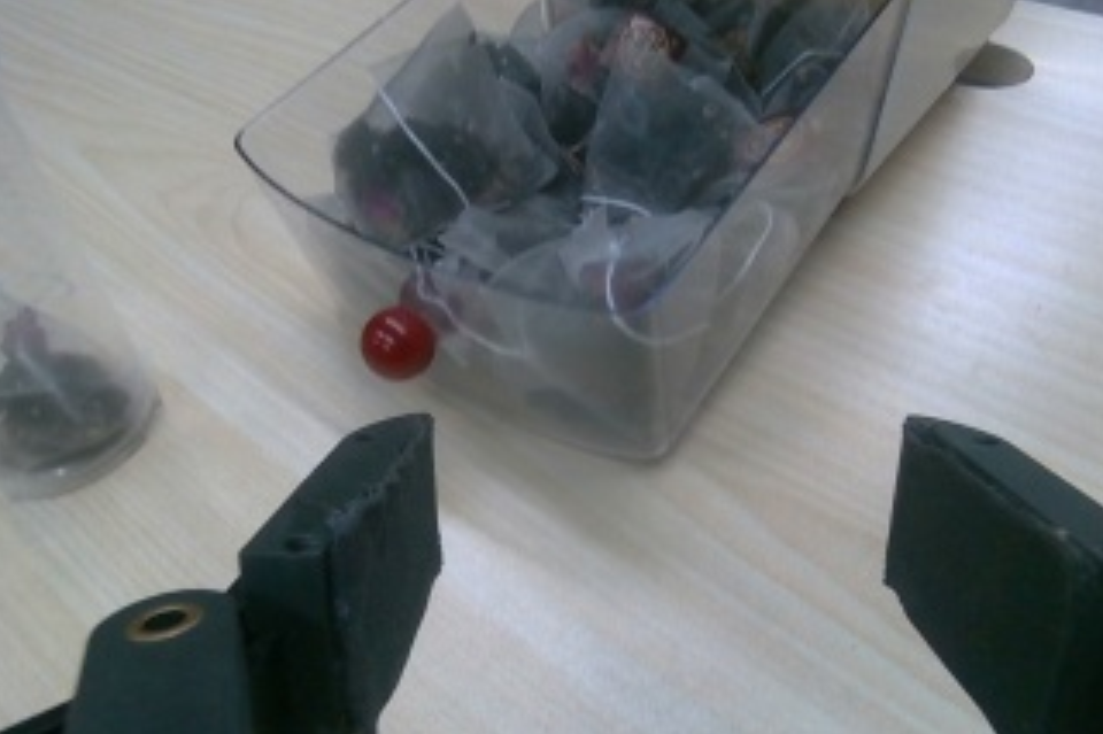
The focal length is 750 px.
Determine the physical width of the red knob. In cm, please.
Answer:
1.7 cm.
